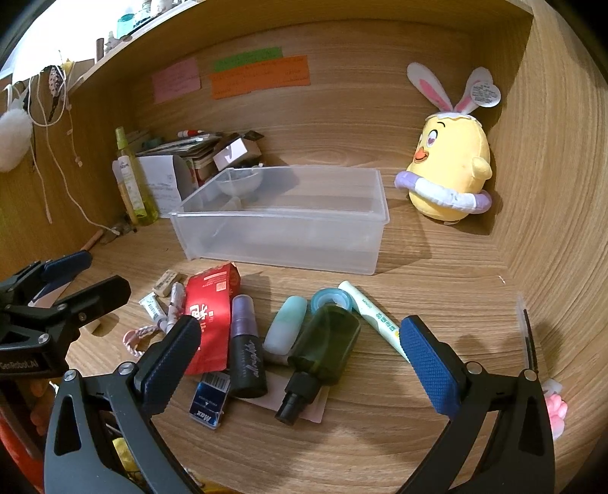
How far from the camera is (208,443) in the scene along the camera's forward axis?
0.12 meters

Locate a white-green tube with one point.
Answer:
[374,319]

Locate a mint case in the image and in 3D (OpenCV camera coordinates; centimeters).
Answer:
(287, 329), at (-1.0, 6.2, 18.4)

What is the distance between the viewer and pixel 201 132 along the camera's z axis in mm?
434

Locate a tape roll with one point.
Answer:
(331,300)

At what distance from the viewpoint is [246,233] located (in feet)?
0.85

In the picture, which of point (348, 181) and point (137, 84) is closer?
point (348, 181)

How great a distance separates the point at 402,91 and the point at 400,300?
363 millimetres

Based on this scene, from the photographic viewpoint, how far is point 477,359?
15.2 centimetres

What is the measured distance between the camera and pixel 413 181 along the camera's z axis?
0.930ft

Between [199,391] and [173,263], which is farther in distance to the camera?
[173,263]

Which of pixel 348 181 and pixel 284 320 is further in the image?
pixel 348 181

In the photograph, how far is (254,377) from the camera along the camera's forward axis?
0.14 metres

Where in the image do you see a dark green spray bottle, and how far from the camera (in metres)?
(323,350), 0.152 metres

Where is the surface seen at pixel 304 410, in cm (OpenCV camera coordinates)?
(0.3, 11.5, 14.2)

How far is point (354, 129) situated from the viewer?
1.284ft

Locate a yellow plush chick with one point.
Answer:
[450,167]

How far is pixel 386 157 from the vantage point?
1.338 ft

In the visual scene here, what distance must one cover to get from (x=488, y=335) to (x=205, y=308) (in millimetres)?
281

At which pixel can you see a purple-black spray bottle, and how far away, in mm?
(245, 353), 150 mm

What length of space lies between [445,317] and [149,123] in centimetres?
71.9

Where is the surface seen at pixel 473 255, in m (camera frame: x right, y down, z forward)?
(0.241, 0.004, 0.260)

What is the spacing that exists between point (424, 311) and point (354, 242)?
4.02 inches
